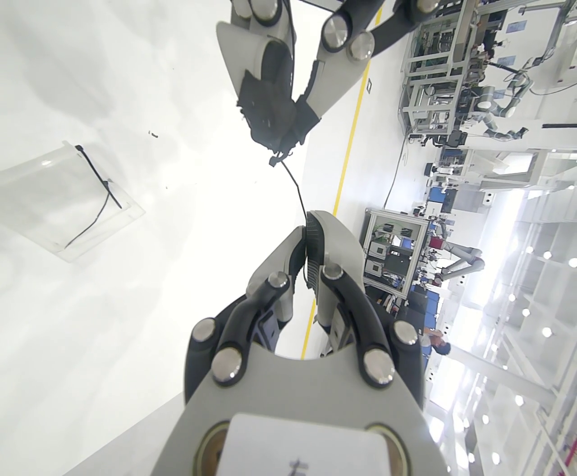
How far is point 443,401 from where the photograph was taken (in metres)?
5.04

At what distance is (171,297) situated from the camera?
0.37 metres

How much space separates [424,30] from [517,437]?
799.0cm

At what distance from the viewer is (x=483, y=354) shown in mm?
4885

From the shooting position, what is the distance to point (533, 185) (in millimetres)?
4454

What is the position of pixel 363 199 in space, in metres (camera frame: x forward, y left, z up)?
(3.009, -0.856, 0.354)

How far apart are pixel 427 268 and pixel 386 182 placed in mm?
1665

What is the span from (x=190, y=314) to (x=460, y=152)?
7080 mm

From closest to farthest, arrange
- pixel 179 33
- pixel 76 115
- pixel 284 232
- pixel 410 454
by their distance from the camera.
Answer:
pixel 410 454 → pixel 76 115 → pixel 179 33 → pixel 284 232

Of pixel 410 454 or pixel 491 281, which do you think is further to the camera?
pixel 491 281

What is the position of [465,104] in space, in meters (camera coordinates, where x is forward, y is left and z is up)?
(3.187, -2.530, 1.876)

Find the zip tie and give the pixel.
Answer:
[295, 186]

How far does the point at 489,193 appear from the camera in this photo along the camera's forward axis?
5149 millimetres

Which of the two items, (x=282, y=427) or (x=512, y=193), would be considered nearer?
(x=282, y=427)

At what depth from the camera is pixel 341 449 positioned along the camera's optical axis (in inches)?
1.74

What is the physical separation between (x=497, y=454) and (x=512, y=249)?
4471 mm

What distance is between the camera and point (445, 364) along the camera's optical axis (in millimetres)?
5032

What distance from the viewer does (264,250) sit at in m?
0.55
